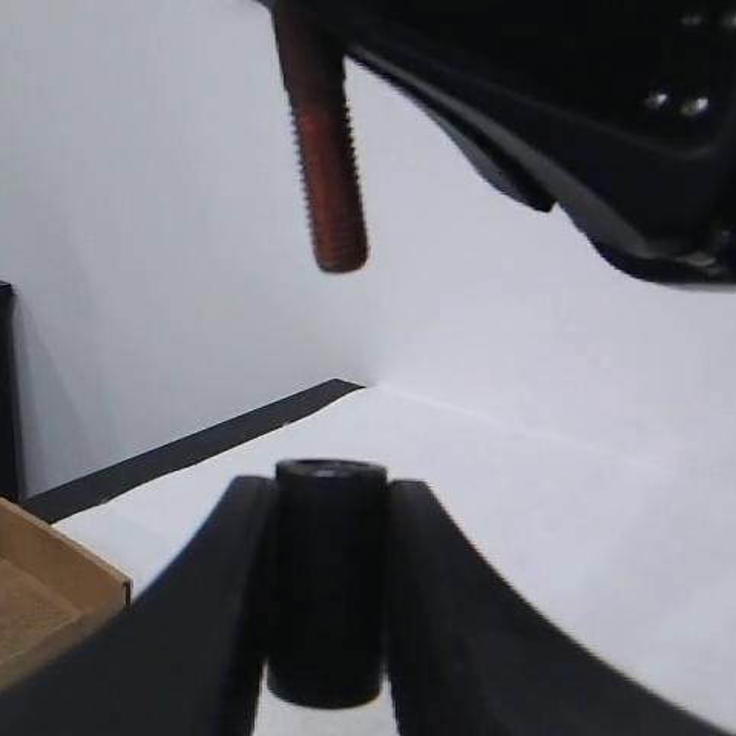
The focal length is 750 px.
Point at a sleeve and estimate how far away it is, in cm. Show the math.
Pixel: (328, 583)
Opposite edges: (272, 582), (384, 586)
Apparent span = sqrt((384 - 272)**2 + (586 - 582)**2) = 112 px
Real span ~ 1.6 cm
Distance from the camera = focal length * real span / apparent span = 750 * 1.6 / 112 = 10.7 cm
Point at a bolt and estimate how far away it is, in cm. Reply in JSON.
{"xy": [321, 154], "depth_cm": 12.3}
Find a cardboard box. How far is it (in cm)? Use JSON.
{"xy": [59, 560], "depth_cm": 50.1}
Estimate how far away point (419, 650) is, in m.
0.089
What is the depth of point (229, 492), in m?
0.109
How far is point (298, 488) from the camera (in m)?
0.109
